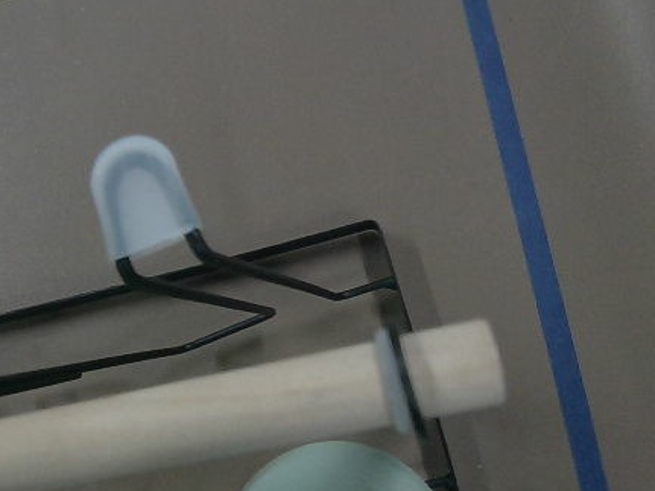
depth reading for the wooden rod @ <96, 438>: 0.12 meters.
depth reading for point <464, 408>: 0.11 meters.
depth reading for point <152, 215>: 0.14 meters.
